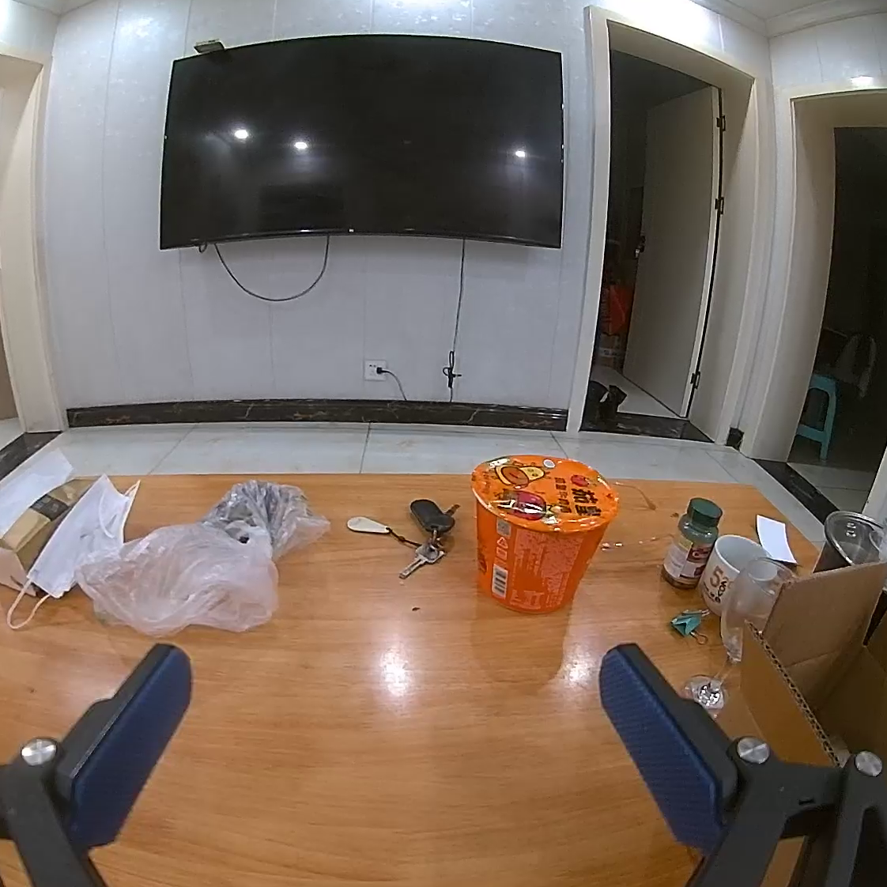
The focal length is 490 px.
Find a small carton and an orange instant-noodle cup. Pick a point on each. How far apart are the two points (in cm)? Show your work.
Small carton: pixel (20, 537), depth ≈ 40.4 cm
Orange instant-noodle cup: pixel (543, 533), depth ≈ 38.2 cm
Offset across the image ≈ 52.4 cm
Depth offset = 40.4 - 38.2 = 2.2 cm
Straight-line distance = sqrt(offset across the image^2 + depth offset^2) = sqrt(52.4^2 + 2.2^2) = 52.4 cm
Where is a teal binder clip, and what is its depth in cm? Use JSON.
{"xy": [688, 624], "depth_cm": 40.4}
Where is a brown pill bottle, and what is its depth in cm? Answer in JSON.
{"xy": [689, 542], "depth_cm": 44.3}
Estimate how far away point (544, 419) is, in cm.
209.2
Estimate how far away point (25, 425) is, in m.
2.058
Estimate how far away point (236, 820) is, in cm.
25.7
